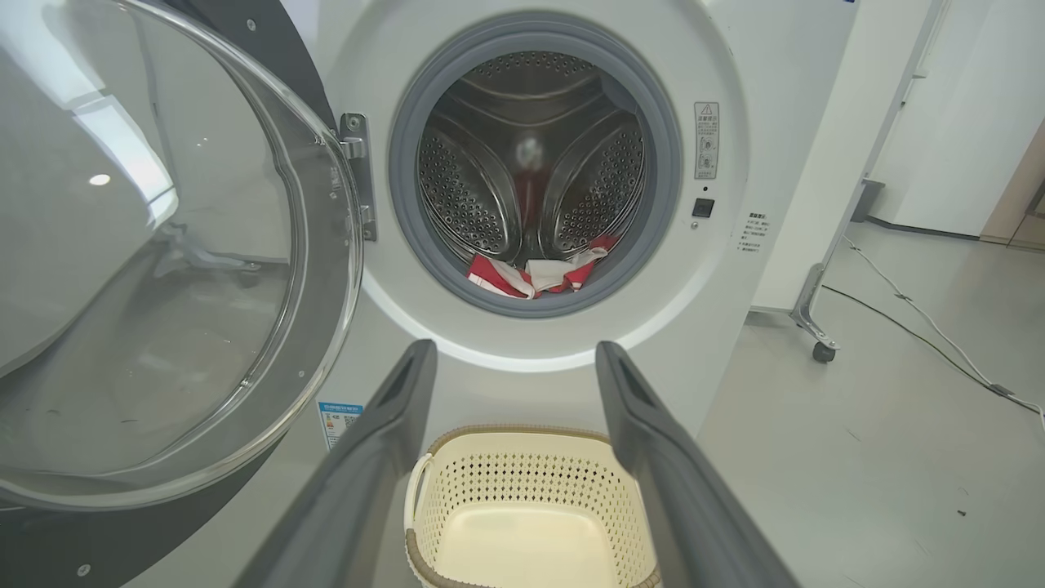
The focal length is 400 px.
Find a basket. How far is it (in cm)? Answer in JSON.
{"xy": [527, 517], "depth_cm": 61.0}
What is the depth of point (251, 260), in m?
0.319
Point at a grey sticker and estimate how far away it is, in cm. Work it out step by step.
Location: (705, 109)
Edge pixels: (707, 102), (707, 179)
Span in pixels = 179 - 102 = 77 px
Physical span ≈ 8.0 cm
Depth = focal length · physical span / span in pixels = 400 · 8.0 / 77 = 41.6 cm
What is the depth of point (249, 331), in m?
0.322
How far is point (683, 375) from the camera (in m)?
0.567
